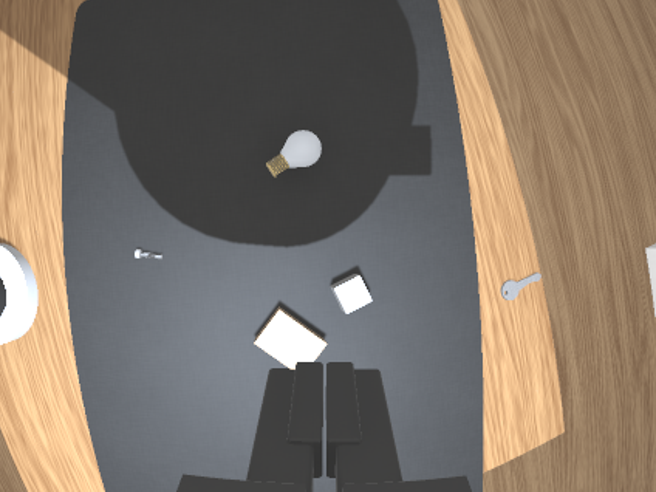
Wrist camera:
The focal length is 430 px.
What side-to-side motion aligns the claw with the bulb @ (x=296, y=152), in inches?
0.9 inches left

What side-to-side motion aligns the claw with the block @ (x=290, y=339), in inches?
1.1 inches left

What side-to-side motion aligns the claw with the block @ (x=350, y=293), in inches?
0.7 inches right

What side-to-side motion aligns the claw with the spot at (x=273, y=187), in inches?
1.7 inches left

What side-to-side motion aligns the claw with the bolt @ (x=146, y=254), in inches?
5.7 inches left

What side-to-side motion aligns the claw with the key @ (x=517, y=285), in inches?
6.9 inches right

